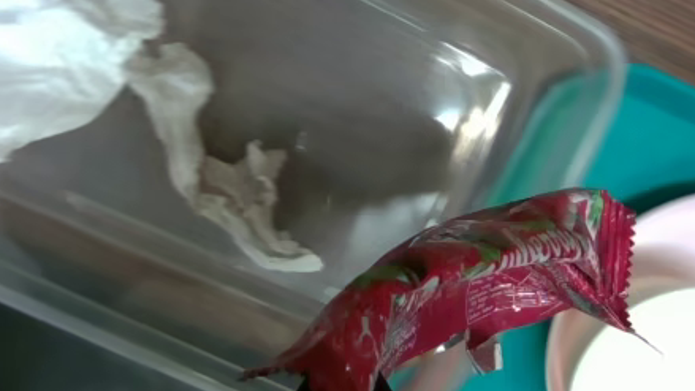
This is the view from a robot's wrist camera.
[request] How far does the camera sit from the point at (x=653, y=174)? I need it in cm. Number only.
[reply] 28.3
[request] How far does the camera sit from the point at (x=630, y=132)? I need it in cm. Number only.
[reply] 27.8
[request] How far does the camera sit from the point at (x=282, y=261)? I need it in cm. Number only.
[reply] 28.1
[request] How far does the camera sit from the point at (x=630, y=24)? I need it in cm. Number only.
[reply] 27.2
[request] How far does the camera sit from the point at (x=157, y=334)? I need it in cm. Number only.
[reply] 30.6
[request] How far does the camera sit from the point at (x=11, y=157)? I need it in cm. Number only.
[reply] 28.5
